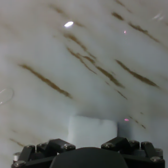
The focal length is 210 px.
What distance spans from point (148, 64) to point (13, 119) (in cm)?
21.2

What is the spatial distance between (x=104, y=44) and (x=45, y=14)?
3.92 inches

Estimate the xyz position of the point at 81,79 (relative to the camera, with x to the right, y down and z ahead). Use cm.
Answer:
(-0.4, -0.7, 30.8)

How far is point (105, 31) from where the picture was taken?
1.023 ft

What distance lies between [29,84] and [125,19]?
0.563 feet

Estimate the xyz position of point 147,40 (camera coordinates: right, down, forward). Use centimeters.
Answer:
(9.4, -6.4, 30.8)

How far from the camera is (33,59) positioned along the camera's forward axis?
1.031ft

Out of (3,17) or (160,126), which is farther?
(3,17)

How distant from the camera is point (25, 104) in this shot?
310mm

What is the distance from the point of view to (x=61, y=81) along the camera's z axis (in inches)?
12.19

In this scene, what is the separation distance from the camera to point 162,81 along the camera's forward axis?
11.90 inches

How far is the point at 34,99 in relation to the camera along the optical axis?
0.31 metres

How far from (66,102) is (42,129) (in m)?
0.05

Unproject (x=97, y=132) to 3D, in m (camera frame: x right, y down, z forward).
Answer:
(0.018, 0.063, 0.276)

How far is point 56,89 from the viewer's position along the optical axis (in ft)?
1.01

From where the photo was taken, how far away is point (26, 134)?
306mm

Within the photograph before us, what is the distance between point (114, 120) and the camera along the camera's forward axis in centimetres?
30.1

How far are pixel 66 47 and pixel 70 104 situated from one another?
0.276 ft

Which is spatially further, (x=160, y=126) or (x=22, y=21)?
(x=22, y=21)

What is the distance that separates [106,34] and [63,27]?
64mm
